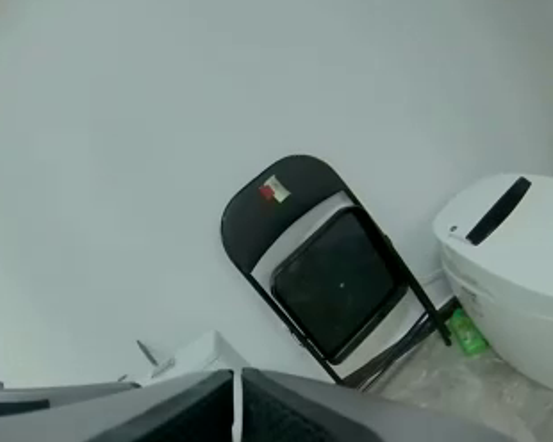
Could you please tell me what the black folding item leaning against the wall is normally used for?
It is normally used as a seat for a person to sit on.
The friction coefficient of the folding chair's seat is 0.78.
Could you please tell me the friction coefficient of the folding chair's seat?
The friction coefficient of the folding chair's seat is 0.78.
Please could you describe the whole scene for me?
A black folding chair with a small red and white label leans against a pale wall, and the view is tilted. To the right is a rounded white object with a black handle on top, with something bright green beside it near the floor. Dark gripper parts are visible along the bottom edge.
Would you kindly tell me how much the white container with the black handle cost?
I can't tell its price from the photo.
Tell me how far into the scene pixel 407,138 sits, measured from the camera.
That's 96.6 cm.
